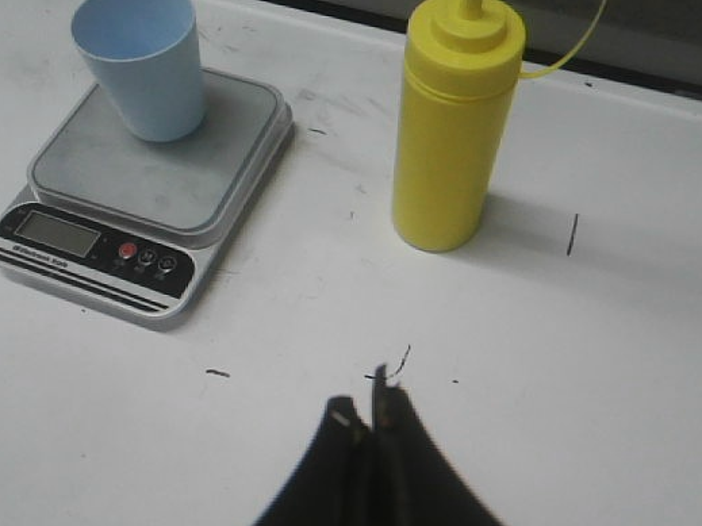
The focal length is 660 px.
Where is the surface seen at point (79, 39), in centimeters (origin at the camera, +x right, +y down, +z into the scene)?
(-16.4, -13.5, 40.6)

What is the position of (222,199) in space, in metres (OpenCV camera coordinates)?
(-0.085, -0.042, 0.443)

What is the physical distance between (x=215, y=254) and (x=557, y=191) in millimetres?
253

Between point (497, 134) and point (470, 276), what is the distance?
11.0 cm

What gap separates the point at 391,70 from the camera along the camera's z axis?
0.564 metres

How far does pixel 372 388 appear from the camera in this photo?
1.340ft

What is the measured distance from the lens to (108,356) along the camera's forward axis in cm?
42.0

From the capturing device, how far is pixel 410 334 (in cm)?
42.9

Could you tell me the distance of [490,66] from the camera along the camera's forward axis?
33.0 cm

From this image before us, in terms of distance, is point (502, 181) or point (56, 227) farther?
point (502, 181)

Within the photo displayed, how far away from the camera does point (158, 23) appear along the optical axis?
44.3 cm

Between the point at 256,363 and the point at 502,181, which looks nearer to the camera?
the point at 256,363

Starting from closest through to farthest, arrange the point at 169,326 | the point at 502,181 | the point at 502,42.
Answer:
1. the point at 502,42
2. the point at 169,326
3. the point at 502,181

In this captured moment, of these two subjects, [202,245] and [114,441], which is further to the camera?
[202,245]

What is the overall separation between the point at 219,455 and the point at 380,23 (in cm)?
39.7

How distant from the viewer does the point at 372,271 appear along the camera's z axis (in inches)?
17.92

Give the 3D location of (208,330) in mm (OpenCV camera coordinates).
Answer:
(-91, 44, 430)

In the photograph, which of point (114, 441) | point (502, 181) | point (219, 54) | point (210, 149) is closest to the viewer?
point (114, 441)

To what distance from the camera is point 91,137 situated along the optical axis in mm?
470

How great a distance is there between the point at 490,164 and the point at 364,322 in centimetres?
12.8

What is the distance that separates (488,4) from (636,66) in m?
0.269

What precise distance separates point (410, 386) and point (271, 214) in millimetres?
162

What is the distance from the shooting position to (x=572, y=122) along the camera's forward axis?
53.2 centimetres
